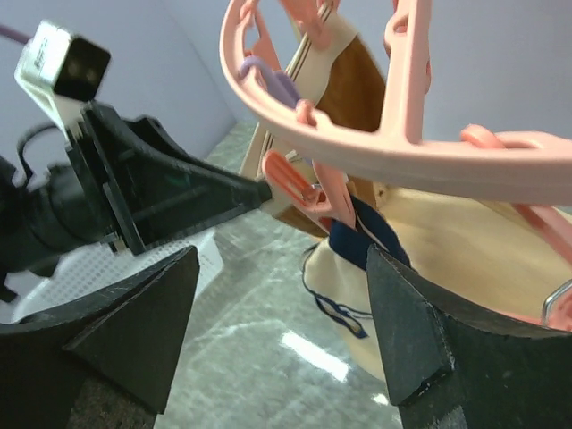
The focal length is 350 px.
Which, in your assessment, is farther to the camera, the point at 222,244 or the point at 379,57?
the point at 222,244

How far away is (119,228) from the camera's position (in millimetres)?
222

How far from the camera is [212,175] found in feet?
0.739

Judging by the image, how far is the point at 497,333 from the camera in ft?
0.198

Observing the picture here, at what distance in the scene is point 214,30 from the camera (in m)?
0.733

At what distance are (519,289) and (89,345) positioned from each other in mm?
471

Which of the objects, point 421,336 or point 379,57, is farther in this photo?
point 379,57

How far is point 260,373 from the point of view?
48.0 centimetres

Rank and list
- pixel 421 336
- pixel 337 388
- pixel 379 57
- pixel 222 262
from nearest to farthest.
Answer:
pixel 421 336 < pixel 337 388 < pixel 379 57 < pixel 222 262

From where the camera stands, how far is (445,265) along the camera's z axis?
0.471m

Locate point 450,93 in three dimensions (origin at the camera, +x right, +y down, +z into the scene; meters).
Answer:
(0.235, -0.178, 0.522)

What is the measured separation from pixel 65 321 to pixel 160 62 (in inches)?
32.42

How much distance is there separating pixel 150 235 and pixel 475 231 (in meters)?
0.432

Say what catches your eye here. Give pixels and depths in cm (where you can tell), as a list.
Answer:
- hanger [357, 147]
- counter [259, 340]: 51.2 cm
- pink peg [336, 198]

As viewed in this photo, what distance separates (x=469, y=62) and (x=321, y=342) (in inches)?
16.83

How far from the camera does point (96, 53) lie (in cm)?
24.0

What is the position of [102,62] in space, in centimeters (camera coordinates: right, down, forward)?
(-13.6, -10.7, 24.8)

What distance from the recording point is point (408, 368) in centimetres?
9.4
